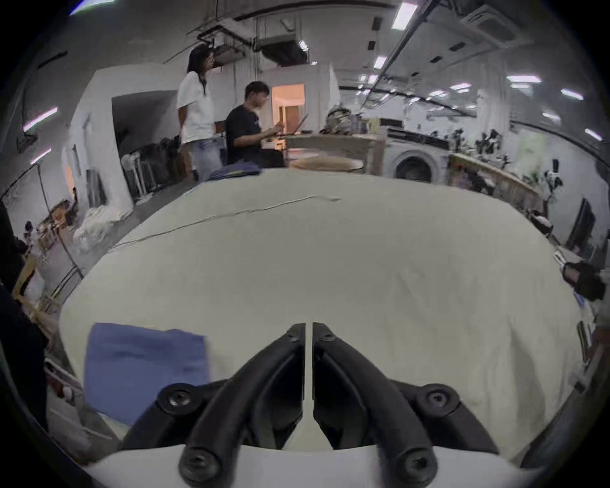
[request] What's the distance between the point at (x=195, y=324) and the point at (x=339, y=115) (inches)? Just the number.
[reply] 68
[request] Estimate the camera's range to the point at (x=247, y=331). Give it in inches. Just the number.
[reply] 9
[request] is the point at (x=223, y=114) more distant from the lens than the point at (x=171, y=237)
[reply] Yep.
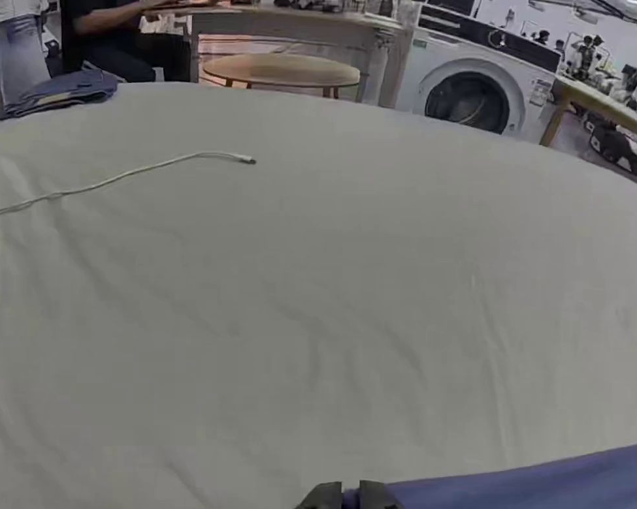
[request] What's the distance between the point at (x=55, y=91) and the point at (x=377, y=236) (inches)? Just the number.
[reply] 32
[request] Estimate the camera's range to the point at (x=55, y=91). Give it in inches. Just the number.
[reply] 27
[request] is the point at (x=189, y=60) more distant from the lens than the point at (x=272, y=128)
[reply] Yep.
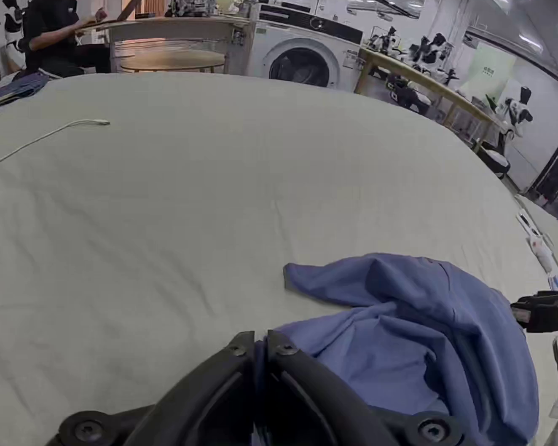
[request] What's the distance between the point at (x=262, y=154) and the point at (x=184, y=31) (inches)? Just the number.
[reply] 50
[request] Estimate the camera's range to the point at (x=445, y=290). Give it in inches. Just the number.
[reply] 8
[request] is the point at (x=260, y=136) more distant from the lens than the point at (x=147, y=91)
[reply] Nope.
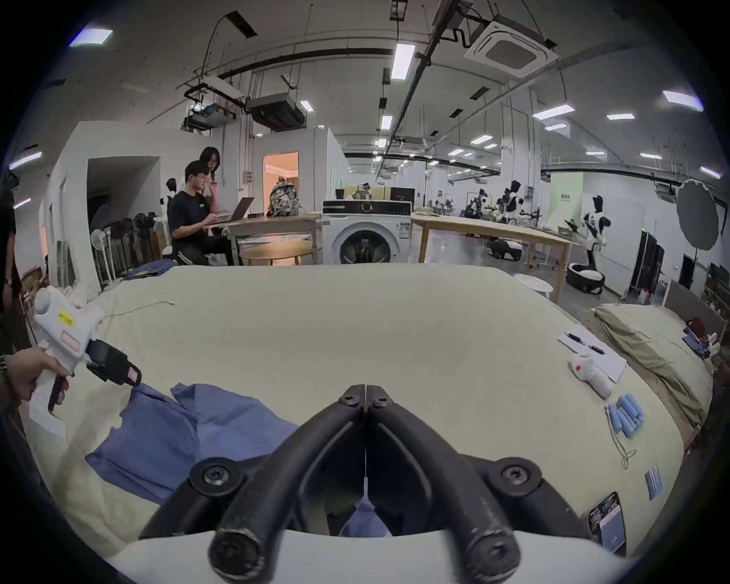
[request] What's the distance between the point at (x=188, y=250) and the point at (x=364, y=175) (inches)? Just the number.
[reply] 288
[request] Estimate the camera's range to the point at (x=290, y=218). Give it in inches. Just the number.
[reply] 56
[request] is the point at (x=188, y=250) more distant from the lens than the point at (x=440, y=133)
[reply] Nope.
